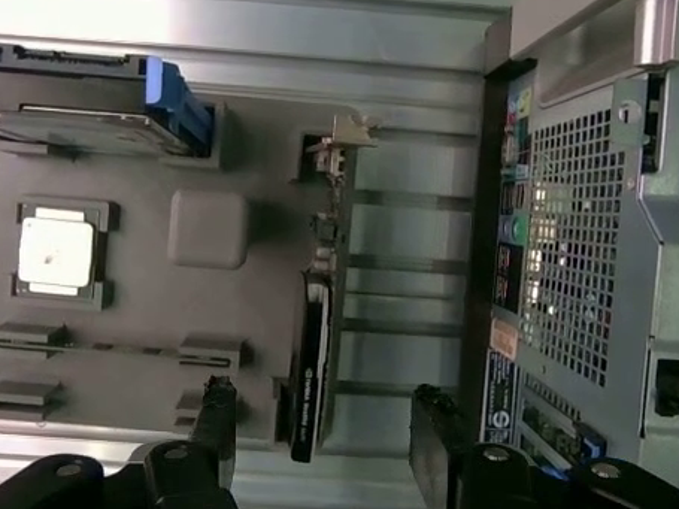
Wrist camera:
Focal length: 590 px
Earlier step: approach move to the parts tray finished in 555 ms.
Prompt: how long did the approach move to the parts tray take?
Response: The approach move took 555 ms.

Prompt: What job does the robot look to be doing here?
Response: It seems to be handling computer parts from a tray, likely to assemble or take apart a PC.

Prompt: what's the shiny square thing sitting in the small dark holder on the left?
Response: a processor (CPU)

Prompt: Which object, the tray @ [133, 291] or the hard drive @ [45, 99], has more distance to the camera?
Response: The tray

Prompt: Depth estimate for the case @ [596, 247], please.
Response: 24.8 cm

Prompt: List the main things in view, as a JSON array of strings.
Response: ["grey parts tray", "processor", "hard drive", "upright expansion card", "computer case", "gripper fingers"]

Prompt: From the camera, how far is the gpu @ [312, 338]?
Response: 28.6 cm

